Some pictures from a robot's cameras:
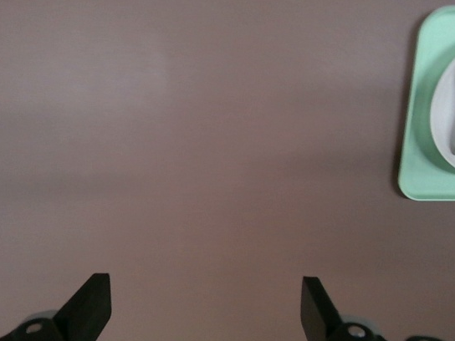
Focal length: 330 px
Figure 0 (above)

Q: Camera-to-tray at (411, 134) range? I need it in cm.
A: 46.4 cm
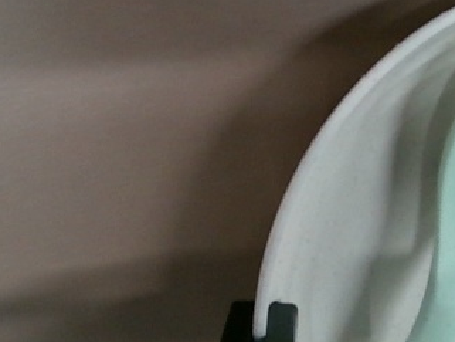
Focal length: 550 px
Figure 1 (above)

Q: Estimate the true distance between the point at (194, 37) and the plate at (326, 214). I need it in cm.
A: 6.2 cm
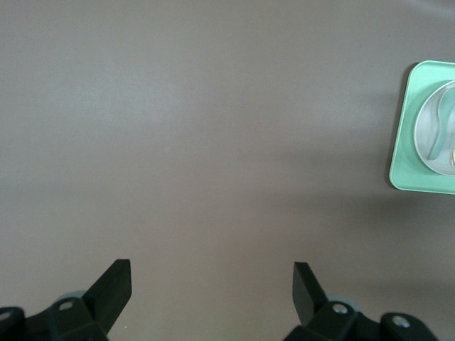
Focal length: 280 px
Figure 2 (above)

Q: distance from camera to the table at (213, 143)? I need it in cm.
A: 57.2 cm
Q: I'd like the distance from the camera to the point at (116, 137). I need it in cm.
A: 56.6 cm
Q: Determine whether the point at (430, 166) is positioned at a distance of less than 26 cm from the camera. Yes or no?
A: no
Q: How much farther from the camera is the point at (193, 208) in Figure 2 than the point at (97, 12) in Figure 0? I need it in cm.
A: 15.6 cm
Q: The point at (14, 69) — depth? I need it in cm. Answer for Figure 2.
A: 53.7 cm
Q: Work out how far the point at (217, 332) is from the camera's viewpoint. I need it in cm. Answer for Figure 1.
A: 17.4 cm
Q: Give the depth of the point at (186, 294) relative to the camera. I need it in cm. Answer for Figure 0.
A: 54.6 cm
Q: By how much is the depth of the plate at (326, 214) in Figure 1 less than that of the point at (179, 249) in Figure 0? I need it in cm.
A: 36.7 cm
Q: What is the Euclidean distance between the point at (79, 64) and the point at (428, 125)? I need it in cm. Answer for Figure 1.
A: 9.7 cm
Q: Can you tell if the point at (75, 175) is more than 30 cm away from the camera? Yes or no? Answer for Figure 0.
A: yes
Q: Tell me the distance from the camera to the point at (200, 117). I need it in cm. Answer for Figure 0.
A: 47.1 cm
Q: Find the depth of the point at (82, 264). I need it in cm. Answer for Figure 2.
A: 61.2 cm
